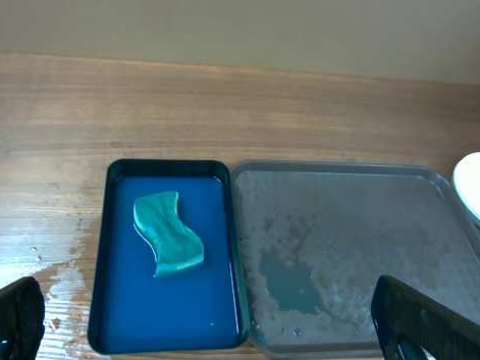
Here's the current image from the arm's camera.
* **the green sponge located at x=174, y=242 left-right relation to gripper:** Left
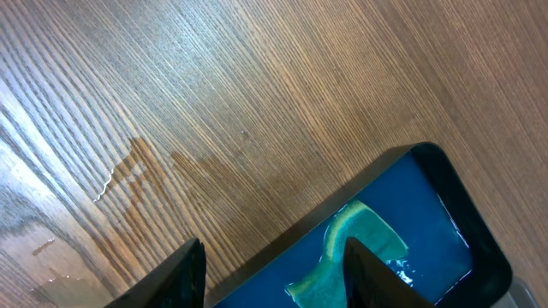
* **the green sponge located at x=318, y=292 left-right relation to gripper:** Right
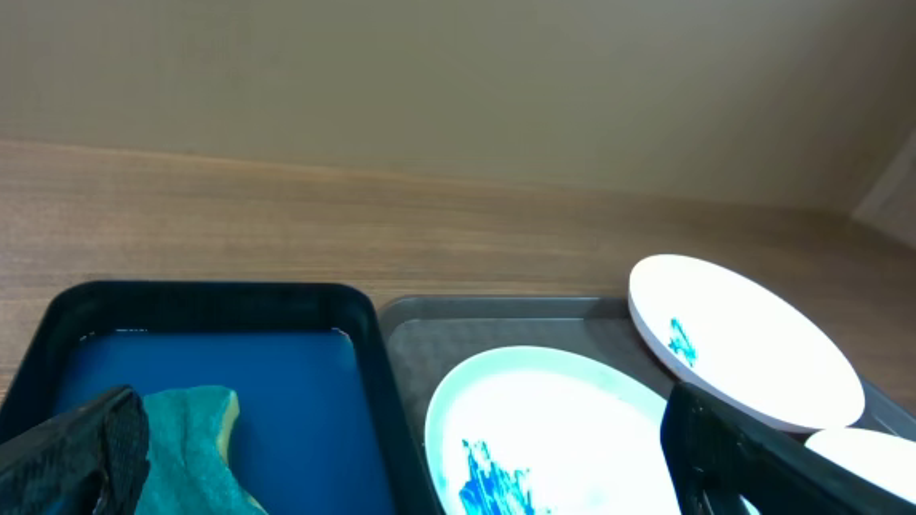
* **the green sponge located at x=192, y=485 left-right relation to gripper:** Left
